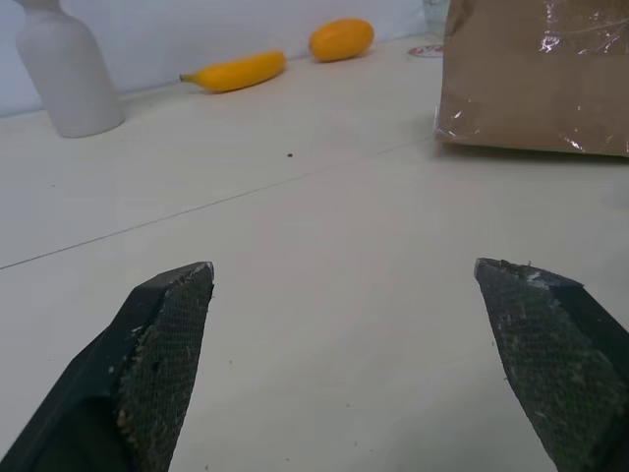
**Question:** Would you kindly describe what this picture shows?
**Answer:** The picture shows two dark, rough-textured gripper fingers over a pale tabletop, with a white bottle-shaped object, a banana, a rounded orange-yellow item and a brown package with shiny patches beyond them.

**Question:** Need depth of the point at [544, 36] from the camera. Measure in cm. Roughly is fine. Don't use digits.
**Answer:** twenty-seven centimetres

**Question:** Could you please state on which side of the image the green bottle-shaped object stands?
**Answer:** The bottle-shaped object on the left side is white, not green.

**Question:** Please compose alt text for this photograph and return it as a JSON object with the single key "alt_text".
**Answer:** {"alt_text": "A pale tabletop seen between two dark gripper fingers, with a white bottle-shaped object, a yellow banana, a rounded orange-yellow item and a brown package towards the back."}

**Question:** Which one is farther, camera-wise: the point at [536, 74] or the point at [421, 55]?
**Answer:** the point at [421, 55]

